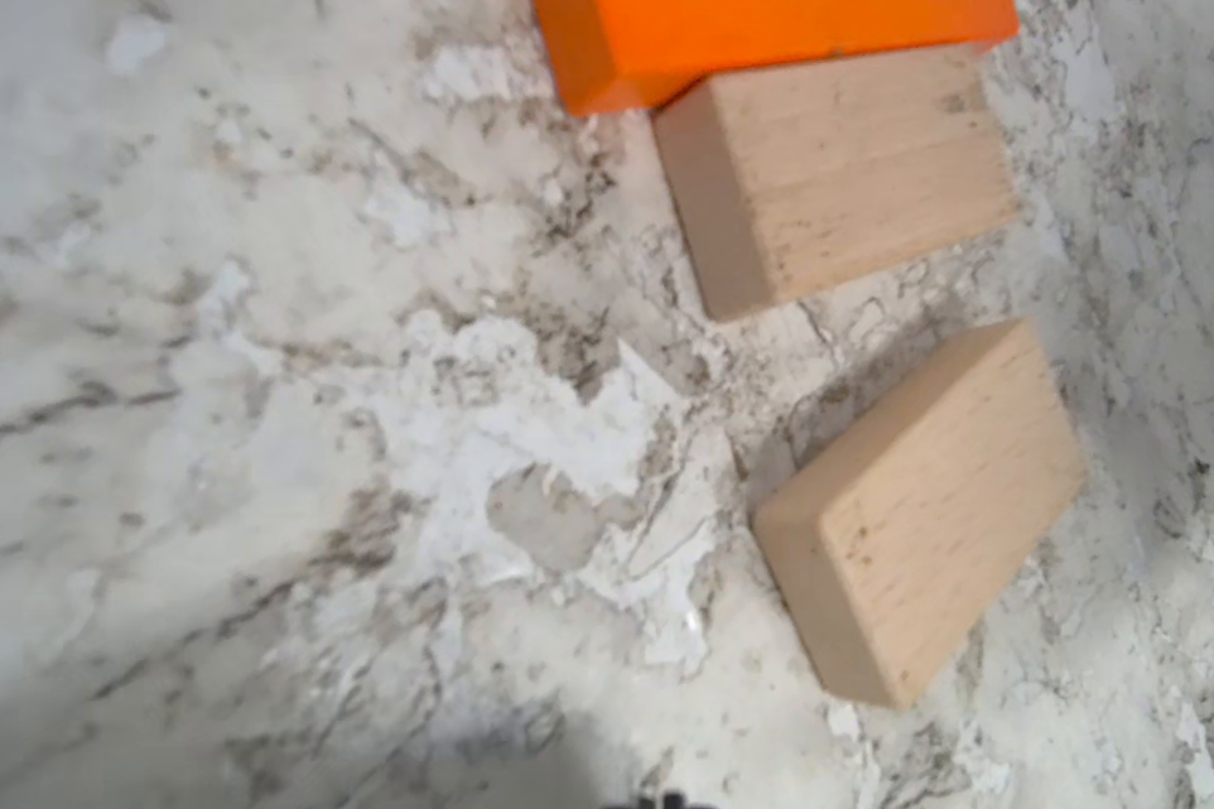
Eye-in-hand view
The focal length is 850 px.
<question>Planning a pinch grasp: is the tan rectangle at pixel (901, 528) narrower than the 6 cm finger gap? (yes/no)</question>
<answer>Yes.</answer>
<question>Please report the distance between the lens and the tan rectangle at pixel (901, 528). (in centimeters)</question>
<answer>11.8 cm.</answer>
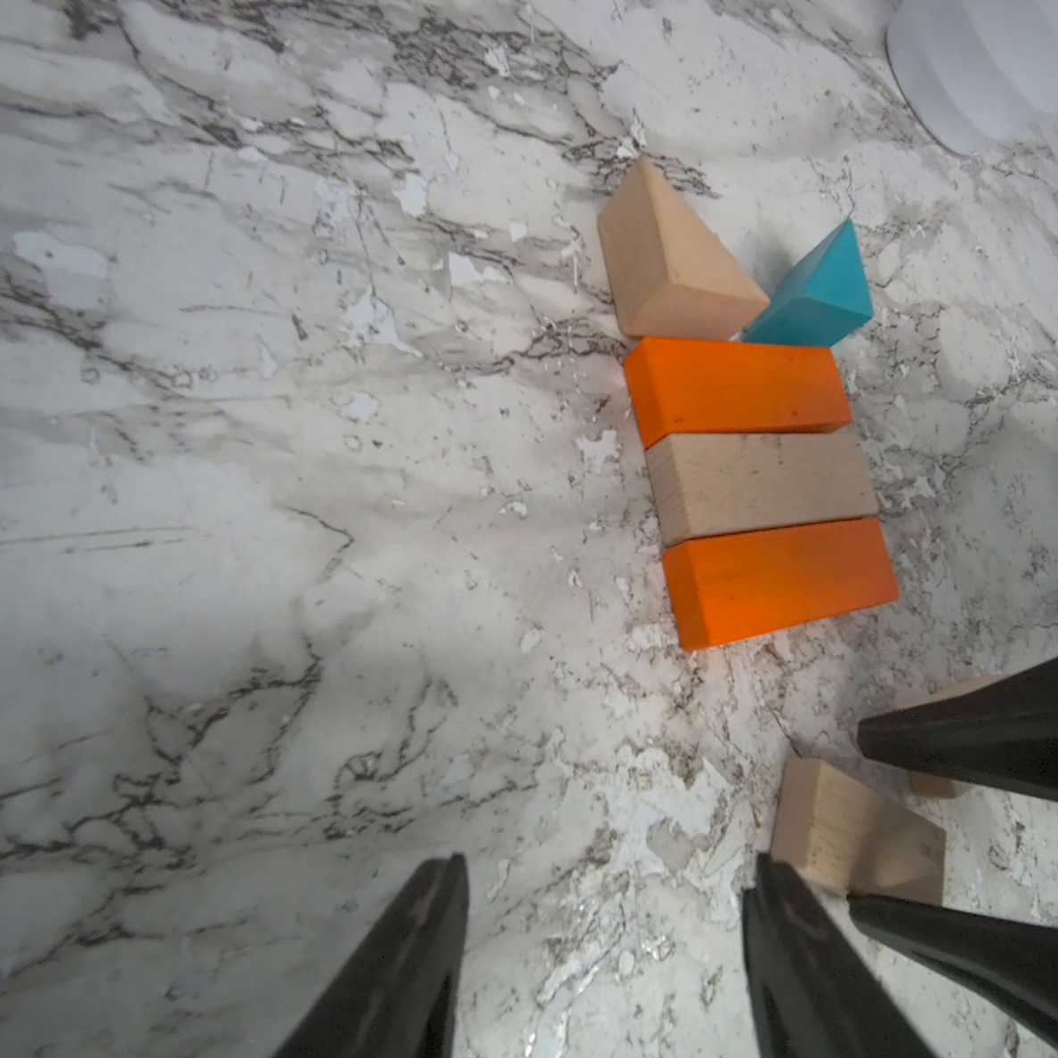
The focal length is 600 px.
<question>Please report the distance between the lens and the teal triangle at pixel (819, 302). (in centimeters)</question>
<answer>20.5 cm.</answer>
